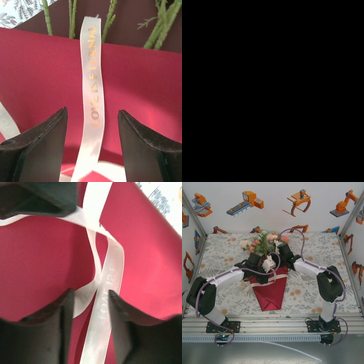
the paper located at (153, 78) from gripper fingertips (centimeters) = 6.7
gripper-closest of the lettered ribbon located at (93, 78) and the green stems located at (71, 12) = lettered ribbon
